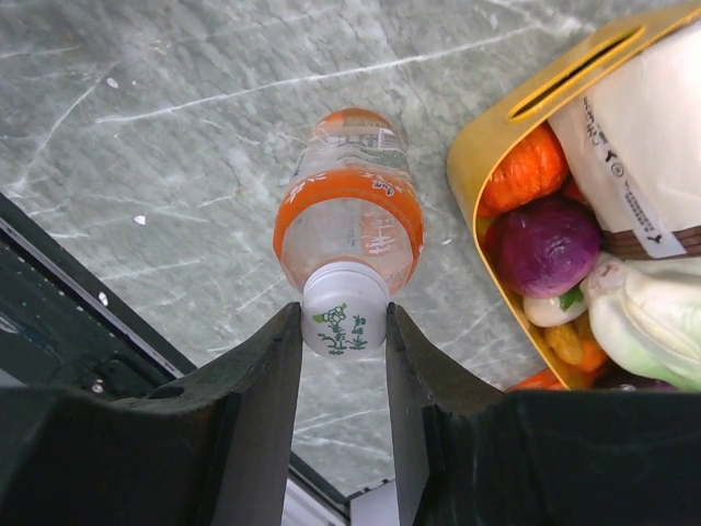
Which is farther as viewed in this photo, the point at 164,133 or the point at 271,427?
the point at 164,133

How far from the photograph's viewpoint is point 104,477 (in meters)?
0.04

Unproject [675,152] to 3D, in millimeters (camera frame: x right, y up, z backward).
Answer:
(155, 53, -208)

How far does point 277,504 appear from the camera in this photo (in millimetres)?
110

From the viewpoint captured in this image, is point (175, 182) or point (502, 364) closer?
point (175, 182)

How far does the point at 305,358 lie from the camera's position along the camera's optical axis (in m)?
0.44

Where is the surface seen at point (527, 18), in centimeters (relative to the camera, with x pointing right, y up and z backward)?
(12.1, 17.4, -30.6)

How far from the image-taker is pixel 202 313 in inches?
15.99

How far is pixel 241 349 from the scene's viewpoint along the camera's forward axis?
101mm

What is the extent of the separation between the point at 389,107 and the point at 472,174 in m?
0.11

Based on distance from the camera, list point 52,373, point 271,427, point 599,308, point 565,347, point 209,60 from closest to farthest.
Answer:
point 271,427, point 599,308, point 209,60, point 565,347, point 52,373

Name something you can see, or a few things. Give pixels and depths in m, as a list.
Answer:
- whitish cap (343, 310): 0.141 m
- yellow vegetable basket (487, 137): 0.268 m

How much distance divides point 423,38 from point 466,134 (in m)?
0.07

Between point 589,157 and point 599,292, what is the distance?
8.8 centimetres

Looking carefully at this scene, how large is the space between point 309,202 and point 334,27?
189mm

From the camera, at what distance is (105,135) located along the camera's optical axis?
1.061ft

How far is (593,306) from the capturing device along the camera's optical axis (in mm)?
279

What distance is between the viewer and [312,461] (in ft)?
1.71
